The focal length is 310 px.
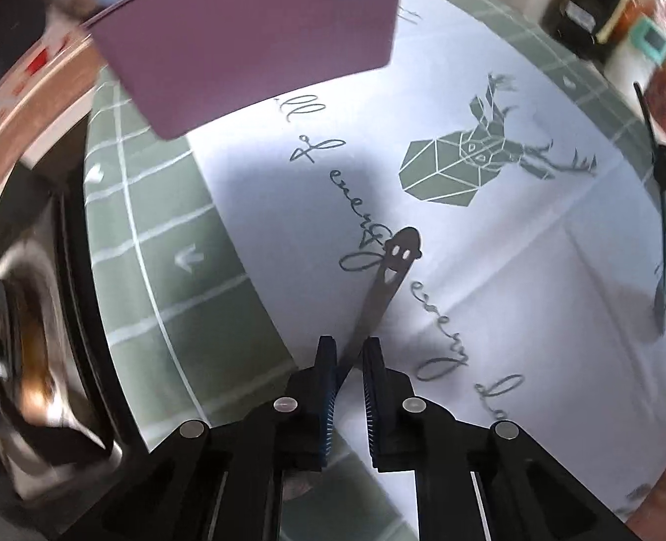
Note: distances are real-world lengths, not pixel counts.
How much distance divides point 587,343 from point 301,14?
24.5 centimetres

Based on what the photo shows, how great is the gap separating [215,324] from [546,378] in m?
0.17

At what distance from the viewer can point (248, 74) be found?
15.4 centimetres

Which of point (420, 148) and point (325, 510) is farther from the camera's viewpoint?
point (420, 148)

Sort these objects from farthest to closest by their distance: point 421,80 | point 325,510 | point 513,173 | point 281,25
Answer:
point 421,80, point 513,173, point 281,25, point 325,510

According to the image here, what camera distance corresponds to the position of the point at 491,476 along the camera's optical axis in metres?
0.05

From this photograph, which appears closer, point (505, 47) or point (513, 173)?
point (513, 173)

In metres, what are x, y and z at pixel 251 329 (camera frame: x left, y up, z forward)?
(0.037, -0.027, 0.133)

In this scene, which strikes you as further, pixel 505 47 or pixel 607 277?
pixel 505 47

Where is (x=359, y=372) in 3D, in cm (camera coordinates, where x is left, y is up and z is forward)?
(-1.1, -4.4, 12.5)

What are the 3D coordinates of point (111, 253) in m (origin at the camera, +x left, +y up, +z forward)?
(0.122, 0.009, 0.135)

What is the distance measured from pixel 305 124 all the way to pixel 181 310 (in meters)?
0.13

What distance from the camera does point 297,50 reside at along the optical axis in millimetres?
150

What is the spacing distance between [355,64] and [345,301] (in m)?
0.16

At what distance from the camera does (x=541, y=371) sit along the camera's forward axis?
0.394 ft

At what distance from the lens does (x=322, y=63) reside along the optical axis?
0.17m

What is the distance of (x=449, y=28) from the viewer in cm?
20.5

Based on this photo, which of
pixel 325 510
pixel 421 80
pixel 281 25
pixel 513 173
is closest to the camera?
pixel 325 510

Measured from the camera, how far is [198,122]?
6.71 inches

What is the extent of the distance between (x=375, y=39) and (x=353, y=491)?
25.6 cm

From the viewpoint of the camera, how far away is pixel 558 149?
160 mm

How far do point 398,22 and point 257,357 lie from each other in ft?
0.97

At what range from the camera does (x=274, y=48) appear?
142 mm
